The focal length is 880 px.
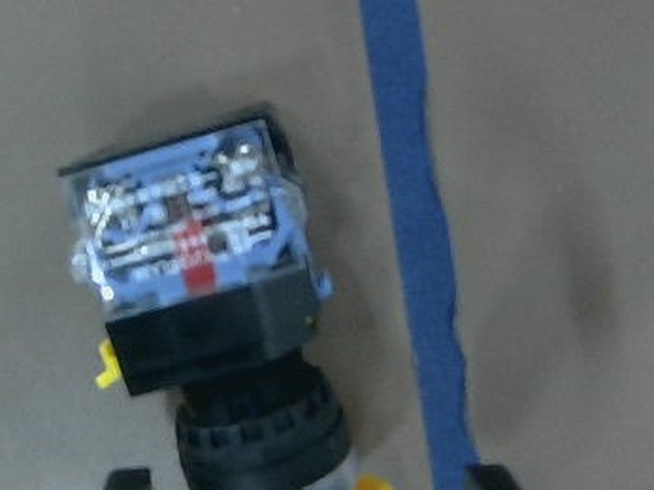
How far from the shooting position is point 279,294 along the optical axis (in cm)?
13.3

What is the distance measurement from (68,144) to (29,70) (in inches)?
0.58

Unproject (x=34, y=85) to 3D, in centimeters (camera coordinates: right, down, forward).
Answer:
(-5.2, -2.8, 15.0)

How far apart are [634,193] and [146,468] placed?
104mm

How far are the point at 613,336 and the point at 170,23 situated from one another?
99 millimetres

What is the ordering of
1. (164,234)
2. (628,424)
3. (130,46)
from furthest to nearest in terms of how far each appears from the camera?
1. (628,424)
2. (130,46)
3. (164,234)

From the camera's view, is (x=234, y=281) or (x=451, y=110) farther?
(x=451, y=110)

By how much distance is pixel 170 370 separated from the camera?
0.439ft

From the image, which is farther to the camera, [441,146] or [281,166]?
[441,146]

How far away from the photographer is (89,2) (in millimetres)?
147

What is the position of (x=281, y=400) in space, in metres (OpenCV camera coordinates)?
(-0.007, 0.025, 0.140)

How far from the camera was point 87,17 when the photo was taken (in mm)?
148

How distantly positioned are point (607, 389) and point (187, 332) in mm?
84

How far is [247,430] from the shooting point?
138mm

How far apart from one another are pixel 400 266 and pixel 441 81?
34mm

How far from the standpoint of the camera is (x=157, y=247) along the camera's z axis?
13.1cm

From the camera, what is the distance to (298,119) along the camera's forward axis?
15.4cm

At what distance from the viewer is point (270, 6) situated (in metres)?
0.149

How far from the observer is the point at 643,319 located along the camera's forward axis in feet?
0.550

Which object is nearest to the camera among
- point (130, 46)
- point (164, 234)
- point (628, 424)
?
point (164, 234)

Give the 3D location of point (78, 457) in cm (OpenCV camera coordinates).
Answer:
(-4.9, 4.2, 17.0)
